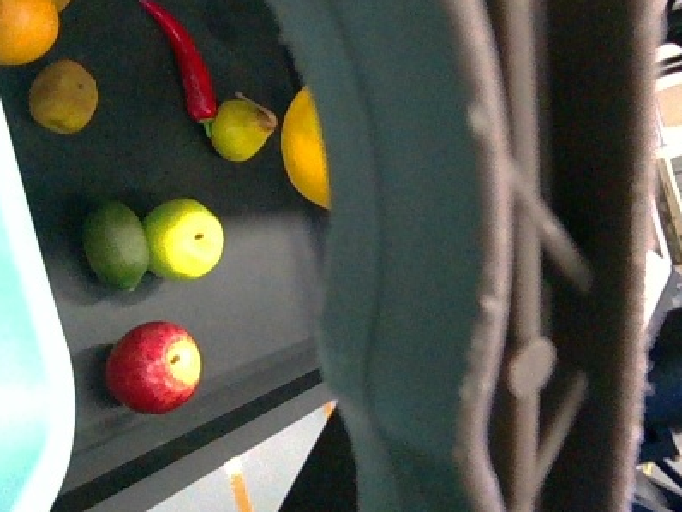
Is the camera more than 30 centimetres away from pixel (137, 329)? (Y/N) Y
Is the gap between the camera and pixel (155, 245) smaller than 30 centimetres? (Y/N) N
Pixel (117, 456): more than 24 centimetres from the lens or not? (Y/N) Y
Does pixel (163, 363) or pixel (218, 232) sit farther from the camera? Answer in a sentence. Measured from the camera, the farther of pixel (163, 363) and pixel (218, 232) is pixel (218, 232).
Depth of pixel (139, 271) from the viewer? A rough figure will do. Answer in a sentence. Looking through the camera, pixel (139, 271) is about 62 centimetres away.
Tell me how far into the scene pixel (71, 86) sits, measured from the camera. A rough figure will do. Answer in a sentence. The distance between the camera and pixel (71, 86) comes out to 59 centimetres.
